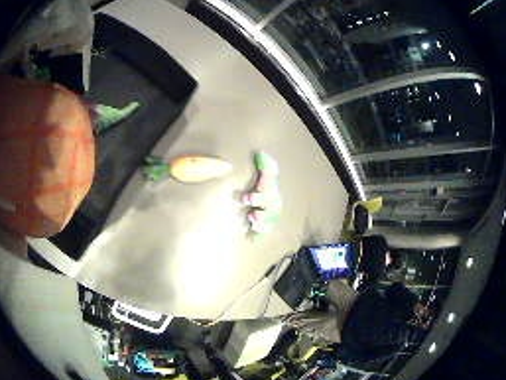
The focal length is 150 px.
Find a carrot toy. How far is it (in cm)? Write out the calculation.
Location: (197, 170)
Edges: (187, 156), (187, 182)
Span in the image = 182 - 156 = 26 px
Real span ≈ 6.2 cm
Distance = focal length × real span / span in the image = 150 × 6.2 / 26 = 35.8 cm
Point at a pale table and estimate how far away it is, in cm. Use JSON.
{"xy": [227, 247], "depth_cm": 44.2}
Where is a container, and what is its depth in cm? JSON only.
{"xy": [128, 89], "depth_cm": 29.4}
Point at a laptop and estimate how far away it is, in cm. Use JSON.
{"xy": [325, 260], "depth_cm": 61.9}
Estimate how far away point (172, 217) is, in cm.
36.0
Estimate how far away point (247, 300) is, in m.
0.468
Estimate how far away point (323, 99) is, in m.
1.664
